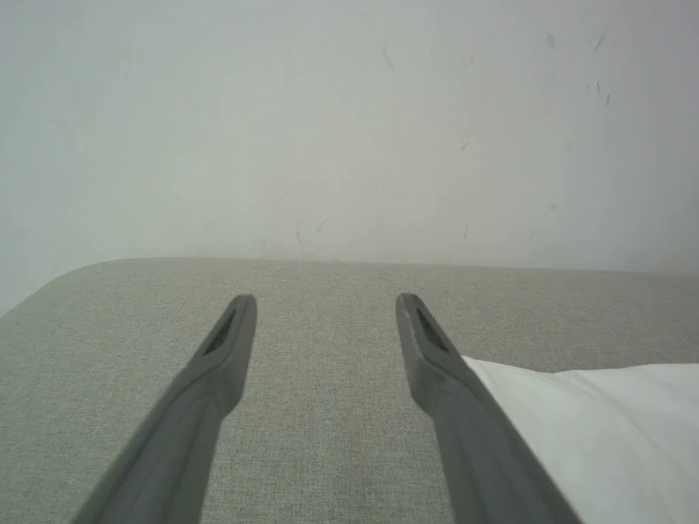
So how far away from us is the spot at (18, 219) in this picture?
56.3 cm
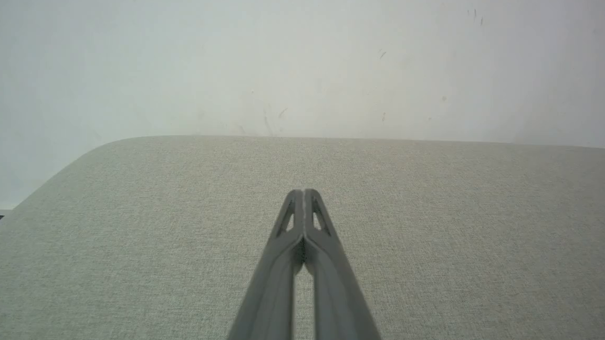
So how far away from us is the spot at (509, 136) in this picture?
60.3 cm
